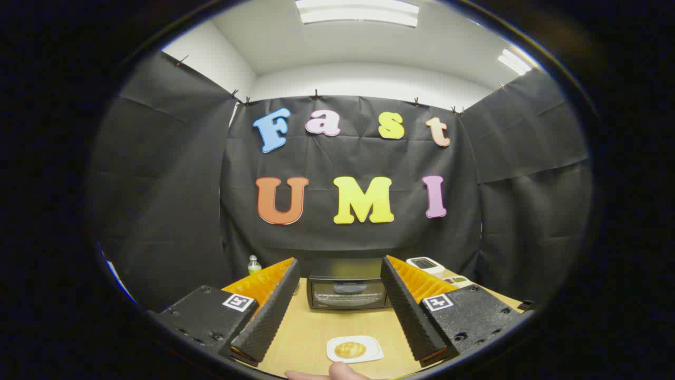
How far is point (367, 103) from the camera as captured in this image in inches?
42.32

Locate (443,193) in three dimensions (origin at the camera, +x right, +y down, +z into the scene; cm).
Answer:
(65.7, 1.1, 95.9)

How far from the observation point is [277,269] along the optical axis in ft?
0.380

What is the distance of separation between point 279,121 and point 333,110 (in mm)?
380

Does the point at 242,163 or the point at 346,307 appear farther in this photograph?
the point at 242,163

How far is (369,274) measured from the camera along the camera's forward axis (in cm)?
51.5

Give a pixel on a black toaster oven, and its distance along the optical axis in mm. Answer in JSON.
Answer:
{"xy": [347, 288], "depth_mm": 457}

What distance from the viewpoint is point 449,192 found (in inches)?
38.12

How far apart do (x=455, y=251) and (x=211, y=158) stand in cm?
169.7

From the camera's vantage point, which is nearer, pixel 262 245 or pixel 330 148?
pixel 262 245

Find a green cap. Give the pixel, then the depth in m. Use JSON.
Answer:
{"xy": [254, 264], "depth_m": 0.567}

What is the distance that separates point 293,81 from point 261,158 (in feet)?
3.461

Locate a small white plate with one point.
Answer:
(369,349)

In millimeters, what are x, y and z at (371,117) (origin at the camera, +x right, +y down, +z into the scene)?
(201, -595, 1053)

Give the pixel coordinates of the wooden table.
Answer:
(311,332)

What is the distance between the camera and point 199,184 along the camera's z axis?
0.665 metres

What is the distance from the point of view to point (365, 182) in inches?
38.31

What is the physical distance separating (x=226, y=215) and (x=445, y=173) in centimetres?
143.6

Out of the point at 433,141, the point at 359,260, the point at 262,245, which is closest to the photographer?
the point at 359,260

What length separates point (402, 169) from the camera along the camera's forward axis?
3.300 ft

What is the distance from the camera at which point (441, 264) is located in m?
0.883
